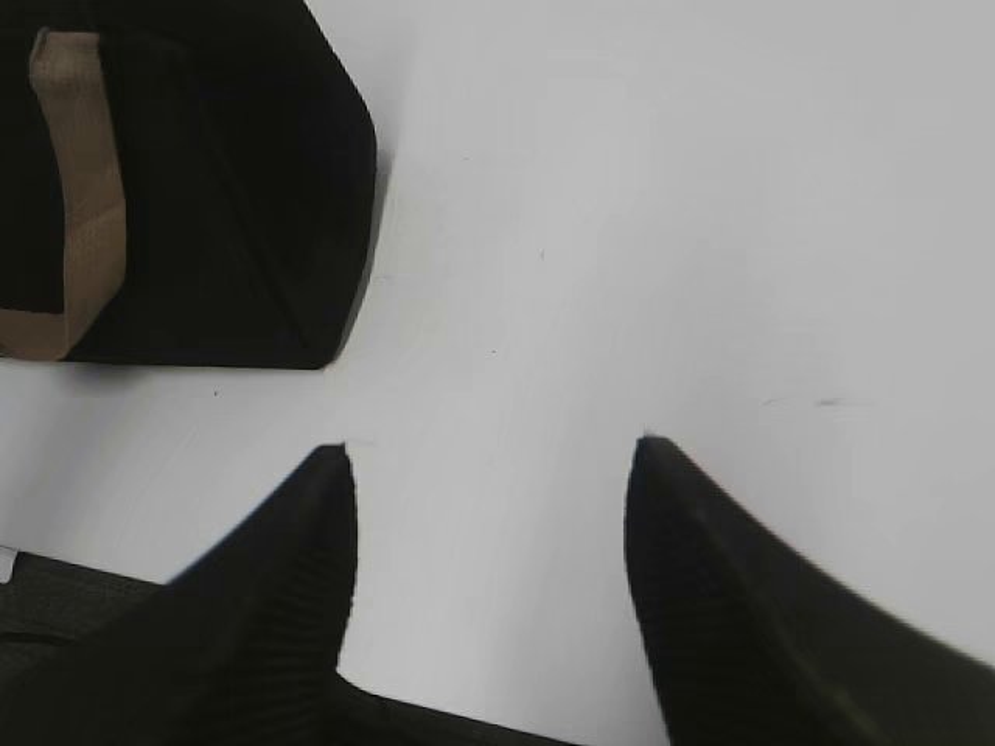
Question: Do we move right or left to line up with the bag at 240,123?
Answer: left

Question: What depth does the camera see the bag at 240,123 at?
Answer: ~31 centimetres

Question: In its own camera frame, must the tool tip rise or drop to point straight at the bag at 240,123?
Answer: up

